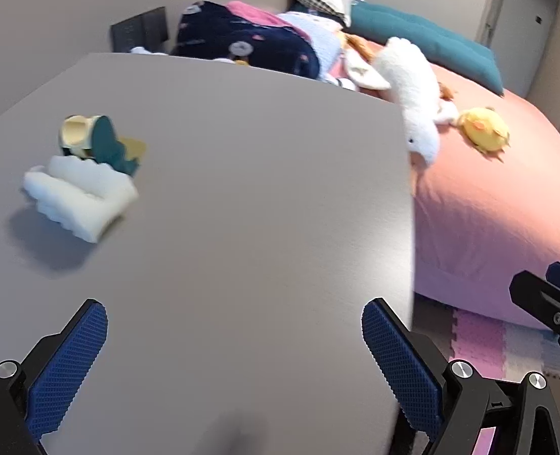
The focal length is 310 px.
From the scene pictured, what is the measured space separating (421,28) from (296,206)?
1926 mm

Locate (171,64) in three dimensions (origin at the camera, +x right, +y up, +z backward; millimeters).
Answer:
(-145, 228, -373)

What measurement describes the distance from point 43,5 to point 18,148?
0.238 metres

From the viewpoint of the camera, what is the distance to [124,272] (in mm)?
171

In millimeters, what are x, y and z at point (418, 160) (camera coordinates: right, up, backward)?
(351, 163, -719)

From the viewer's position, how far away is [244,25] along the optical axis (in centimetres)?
53.5

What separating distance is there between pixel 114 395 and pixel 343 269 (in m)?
0.154

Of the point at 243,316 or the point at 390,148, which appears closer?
the point at 243,316

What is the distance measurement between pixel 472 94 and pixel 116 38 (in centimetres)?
159.9

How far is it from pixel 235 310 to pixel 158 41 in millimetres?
628

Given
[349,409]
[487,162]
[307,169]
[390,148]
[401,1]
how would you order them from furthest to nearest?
[401,1]
[487,162]
[390,148]
[307,169]
[349,409]

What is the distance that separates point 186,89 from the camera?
1.065 feet

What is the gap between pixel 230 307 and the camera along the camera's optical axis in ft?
0.557

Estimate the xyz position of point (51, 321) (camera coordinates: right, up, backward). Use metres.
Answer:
(-0.131, -0.057, -0.140)

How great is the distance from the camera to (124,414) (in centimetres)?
12.0

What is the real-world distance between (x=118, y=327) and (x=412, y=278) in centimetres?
18.9

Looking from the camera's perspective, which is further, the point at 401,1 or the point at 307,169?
the point at 401,1

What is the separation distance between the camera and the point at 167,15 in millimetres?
549

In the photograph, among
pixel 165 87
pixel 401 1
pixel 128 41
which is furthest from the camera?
pixel 401 1

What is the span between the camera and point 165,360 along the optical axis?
0.471 feet

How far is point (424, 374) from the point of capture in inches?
2.85

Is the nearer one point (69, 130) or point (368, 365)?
point (368, 365)

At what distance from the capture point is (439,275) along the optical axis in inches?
36.43
